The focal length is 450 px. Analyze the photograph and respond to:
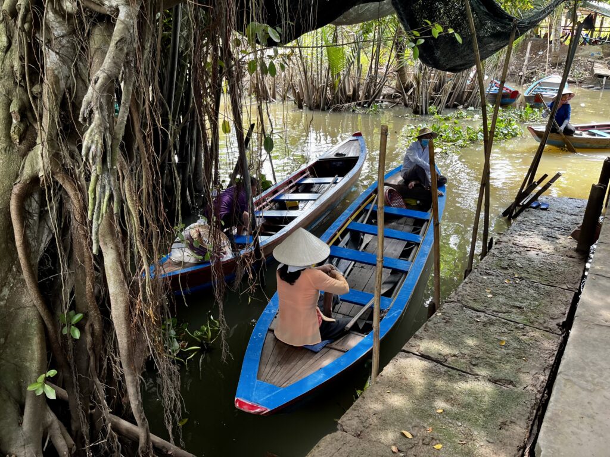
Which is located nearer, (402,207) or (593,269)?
(593,269)

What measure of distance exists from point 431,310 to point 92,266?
2722 millimetres

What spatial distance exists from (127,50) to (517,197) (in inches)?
229

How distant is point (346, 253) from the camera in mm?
5000

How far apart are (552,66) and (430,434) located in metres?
20.8

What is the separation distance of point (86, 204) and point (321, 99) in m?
12.2

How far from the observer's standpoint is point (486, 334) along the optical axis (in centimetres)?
287

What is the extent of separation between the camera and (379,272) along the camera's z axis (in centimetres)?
283

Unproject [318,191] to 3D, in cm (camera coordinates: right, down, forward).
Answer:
(22, -61, 745)

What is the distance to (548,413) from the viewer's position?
1.82 metres

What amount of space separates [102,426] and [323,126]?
11202mm

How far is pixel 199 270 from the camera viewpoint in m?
4.82

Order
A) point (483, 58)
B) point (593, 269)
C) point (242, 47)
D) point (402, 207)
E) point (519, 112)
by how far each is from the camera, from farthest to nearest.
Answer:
point (519, 112) > point (402, 207) > point (483, 58) > point (242, 47) > point (593, 269)

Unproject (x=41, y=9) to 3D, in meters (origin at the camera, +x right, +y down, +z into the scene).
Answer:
(-1.15, -0.96, 1.97)

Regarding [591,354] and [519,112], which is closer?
[591,354]

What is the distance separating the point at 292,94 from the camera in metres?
14.7

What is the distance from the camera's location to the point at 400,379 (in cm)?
249

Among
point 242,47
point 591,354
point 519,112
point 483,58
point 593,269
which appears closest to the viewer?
point 591,354

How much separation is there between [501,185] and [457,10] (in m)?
5.12

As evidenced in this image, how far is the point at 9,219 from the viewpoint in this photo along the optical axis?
2.18 metres

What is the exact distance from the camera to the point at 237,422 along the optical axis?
12.3 feet

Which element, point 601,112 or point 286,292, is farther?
point 601,112

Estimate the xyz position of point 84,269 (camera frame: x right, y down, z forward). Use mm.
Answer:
(-1161, 215, 2377)
